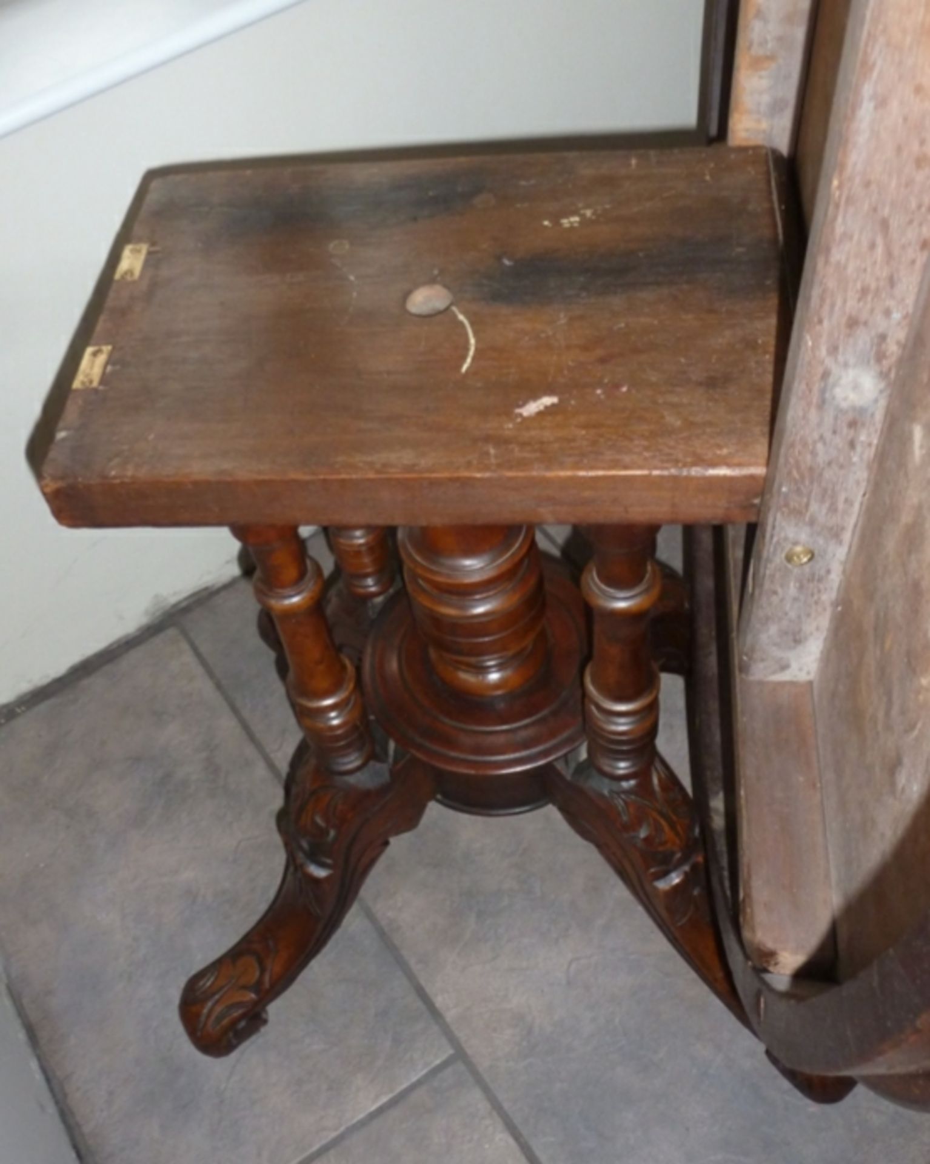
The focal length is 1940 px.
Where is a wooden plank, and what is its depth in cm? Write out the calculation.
Location: (450, 396)
Endpoints: (65, 384), (775, 308)
Apparent span = √((775 − 65)² + (384 − 308)²) = 714 px
Physical span ≈ 45.3 cm
Depth = focal length × physical span / apparent span = 1940 × 45.3 / 714 = 123.1 cm
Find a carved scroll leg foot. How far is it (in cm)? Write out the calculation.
Location: (305, 894)
Endpoints: (198, 1047), (405, 759)
Apparent span = √((405 − 198)² + (1047 − 759)²) = 355 px
Physical span ≈ 30.3 cm
Depth = focal length × physical span / apparent span = 1940 × 30.3 / 355 = 165.6 cm
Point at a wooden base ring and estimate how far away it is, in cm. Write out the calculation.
Location: (481, 727)
Endpoints: (367, 698), (581, 715)
Apparent span = √((581 − 367)² + (715 − 698)²) = 215 px
Physical span ≈ 17.6 cm
Depth = focal length × physical span / apparent span = 1940 × 17.6 / 215 = 158.8 cm
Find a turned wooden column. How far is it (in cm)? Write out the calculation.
Location: (621, 651)
Endpoints: (621, 525), (621, 779)
Apparent span = 779 − 525 = 254 px
Physical span ≈ 18.6 cm
Depth = focal length × physical span / apparent span = 1940 × 18.6 / 254 = 142.1 cm
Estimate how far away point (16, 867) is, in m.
1.809
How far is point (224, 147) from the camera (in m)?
1.647
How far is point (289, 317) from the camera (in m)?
1.262
